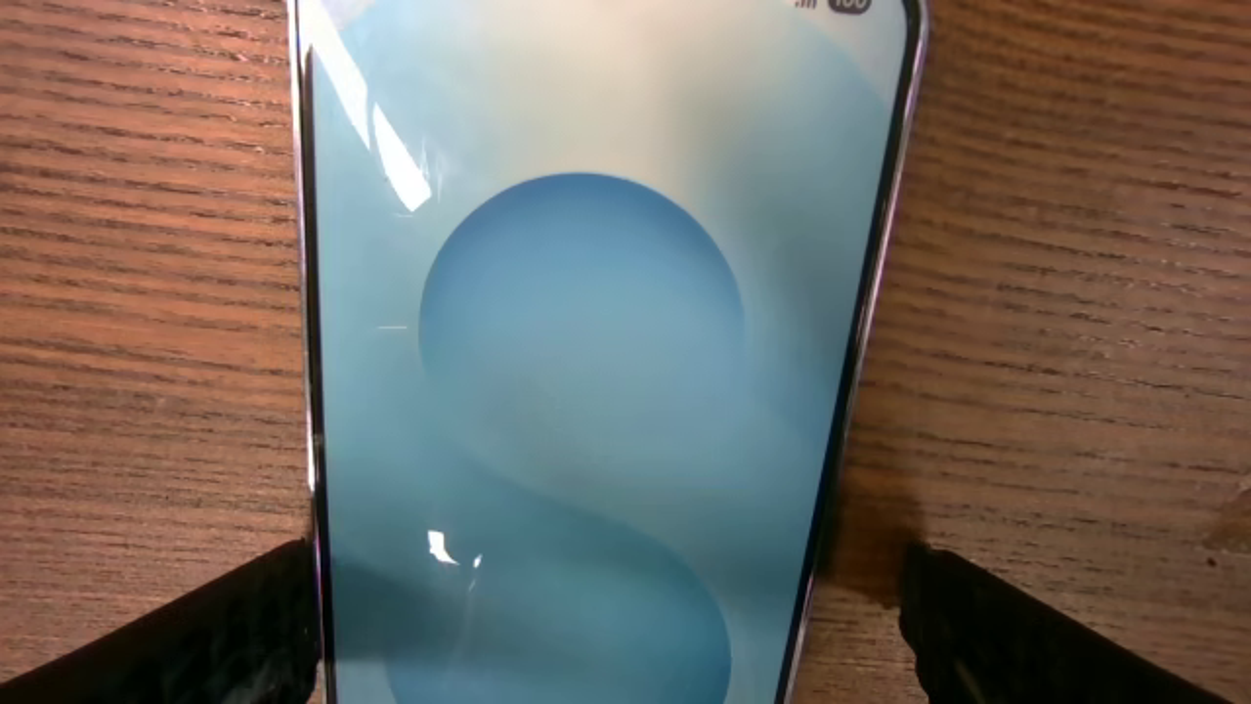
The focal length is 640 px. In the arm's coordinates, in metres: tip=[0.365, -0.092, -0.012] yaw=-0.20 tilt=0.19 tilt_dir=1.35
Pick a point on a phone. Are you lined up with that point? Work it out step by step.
Phone: pixel (597, 169)
Spot straight below the gripper: (620, 578)
Offset right in the image ≈ -0.004 m
Offset up in the image ≈ 0.058 m
Image right, in the arm's axes = (cos(yaw), sin(yaw)) = (cos(-0.20), sin(-0.20)) = (0.980, -0.199)
Image up, in the arm's axes = (-sin(yaw), cos(yaw)) = (0.199, 0.980)
Move = offset right * image right + offset up * image up = -0.004 * (0.980, -0.199) + 0.058 * (0.199, 0.980) = (0.008, 0.058) m
New position = tip + move = (0.365, -0.092) + (0.008, 0.058) = (0.373, -0.034) m
Distance to move = sqrt(0.008^2 + 0.058^2) = 0.059 m
Lined up (within 0.02 m)? 0.059 >= 0.02, so no
